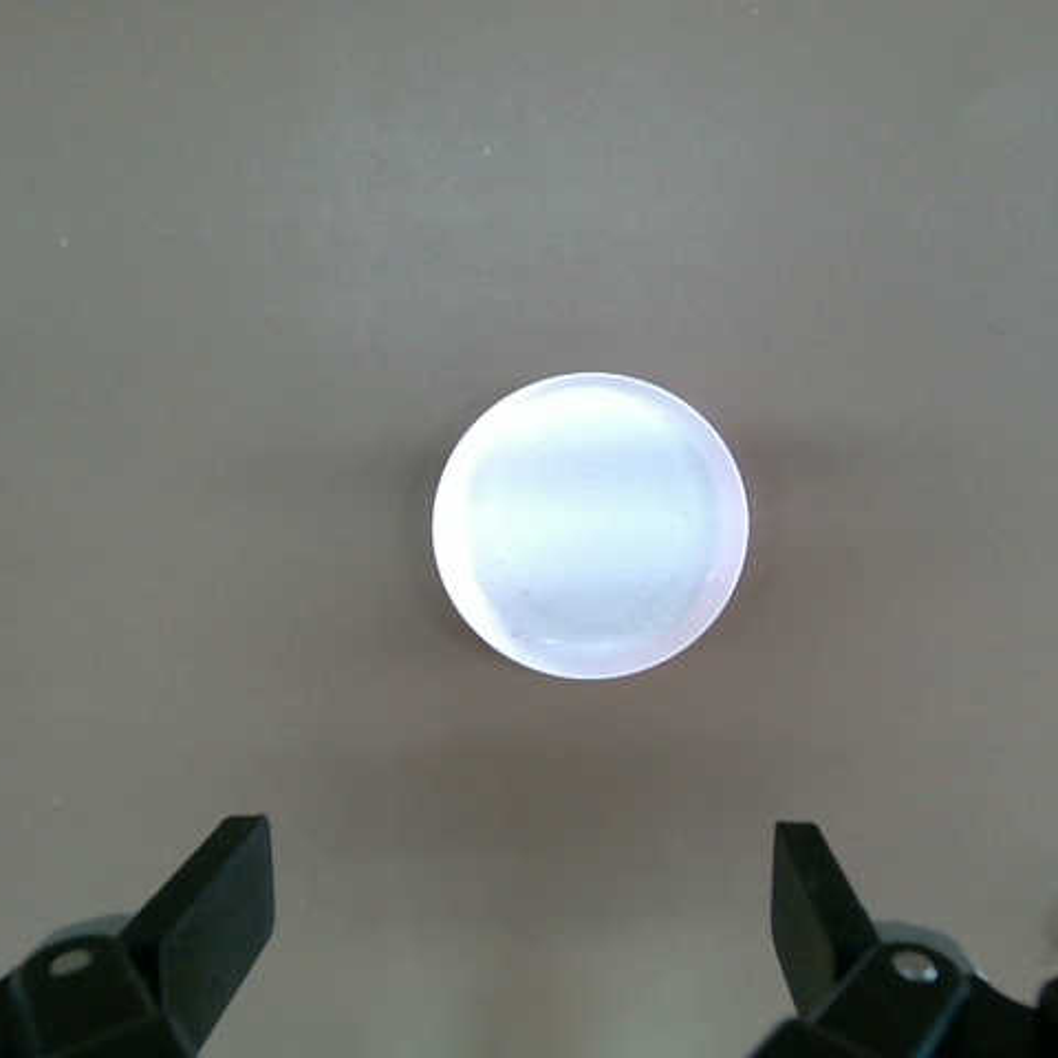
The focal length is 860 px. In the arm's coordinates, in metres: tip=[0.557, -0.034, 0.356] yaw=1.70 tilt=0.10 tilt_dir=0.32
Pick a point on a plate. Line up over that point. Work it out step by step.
Plate: pixel (589, 530)
Going straight down, the gripper lands at: (551, 504)
Gap right in the image ≈ 0.023 m
Gap up in the image ≈ -0.016 m
Image right, in the arm's axes = (cos(yaw), sin(yaw)) = (cos(1.70), sin(1.70)) = (-0.129, 0.992)
Image up, in the arm's axes = (-sin(yaw), cos(yaw)) = (-0.992, -0.129)
Move = gap right * image right + gap up * image up = 0.023 * (-0.129, 0.992) + (-0.016) * (-0.992, -0.129) = (0.013, 0.025) m
New position = tip + move = (0.557, -0.034) + (0.013, 0.025) = (0.570, -0.009) m
Length of the move = sqrt(0.013^2 + 0.025^2) = 0.028 m
Lined up already (within 0.02 m)? 0.028 >= 0.02, so no
